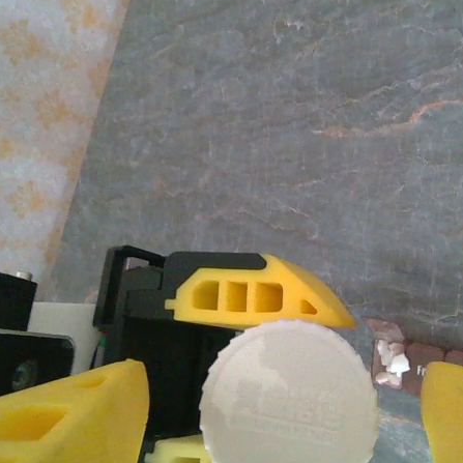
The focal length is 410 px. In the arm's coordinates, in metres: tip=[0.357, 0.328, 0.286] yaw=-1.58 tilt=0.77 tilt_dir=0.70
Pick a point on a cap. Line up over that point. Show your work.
Cap: at (290, 406)
Where the gripper would land: (285, 380)
Gap right in the picture: about 0.001 m
Gap up in the picture: about -0.005 m
Picture right, in the arm's axes = (cos(yaw), sin(yaw)) = (cos(-1.58), sin(-1.58)) = (-0.009, -1.000)
Picture up, in the arm's axes = (-sin(yaw), cos(yaw)) = (1.000, -0.009)
Move = gap right * picture right + gap up * picture up = 0.001 * (-0.009, -1.000) + (-0.005) * (1.000, -0.009) = (-0.005, -0.001) m
New position = tip + move = (0.357, 0.328) + (-0.005, -0.001) = (0.352, 0.327) m
Length of the move = sqrt((-0.005)^2 + (-0.001)^2) = 0.005 m
Lined up before the move (within 0.02 m)? 0.005 < 0.02, so yes
